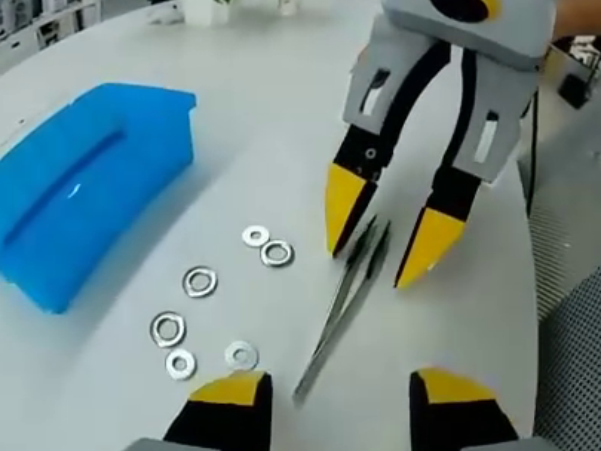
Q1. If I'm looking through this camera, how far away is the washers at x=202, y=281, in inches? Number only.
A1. 6.4

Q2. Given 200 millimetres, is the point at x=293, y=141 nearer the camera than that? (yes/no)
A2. no

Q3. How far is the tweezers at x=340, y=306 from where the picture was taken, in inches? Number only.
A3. 6.2

